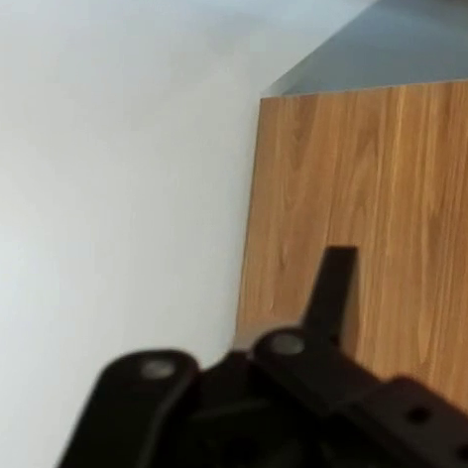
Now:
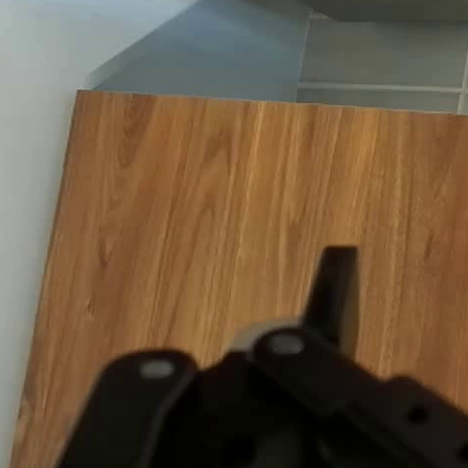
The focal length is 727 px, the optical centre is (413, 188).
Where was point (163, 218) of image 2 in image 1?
[325, 218]
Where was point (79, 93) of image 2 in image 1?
[262, 101]
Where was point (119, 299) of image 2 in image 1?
[294, 302]
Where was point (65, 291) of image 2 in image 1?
[256, 293]
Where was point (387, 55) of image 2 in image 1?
out of view
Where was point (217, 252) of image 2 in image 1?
[369, 250]
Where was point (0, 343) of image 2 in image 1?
[206, 343]
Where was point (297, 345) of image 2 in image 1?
on the gripper
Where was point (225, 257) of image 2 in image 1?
[375, 255]
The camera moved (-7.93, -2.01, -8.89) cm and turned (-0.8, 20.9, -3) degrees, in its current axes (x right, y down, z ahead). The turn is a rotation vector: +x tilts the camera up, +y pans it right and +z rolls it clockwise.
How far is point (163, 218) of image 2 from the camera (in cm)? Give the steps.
In image 1: (325, 218)
Lens distortion: small
Without the rotation = (325, 218) rotated by (0.8, -20.9, 3) degrees = (28, 198)
Shift in x = 28 - 163 = -135 px
Pixels from centre = 28 - 413 = -385 px
Depth = (focal length × move right - pixels from centre × move ahead) / shift = (727 × (-7.93) - (-385) × (-8.89)) / (-135) = (-5765.11 - 3422.65) / (-135) = -9187.76 / (-135) = 68.1 cm
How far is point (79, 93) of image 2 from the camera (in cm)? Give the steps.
In image 1: (262, 101)
Lens distortion: small
Without the rotation = (262, 101) rotated by (0.8, -20.9, 3) degrees = (-47, 59)
Shift in x = -47 - 79 = -126 px
Pixels from centre = -47 - 413 = -460 px
Depth = (focal length × move right - pixels from centre × move ahead) / shift = (727 × (-7.93) - (-460) × (-8.89)) / (-126) = (-5765.11 - 4089.4) / (-126) = -9854.51 / (-126) = 78.2 cm
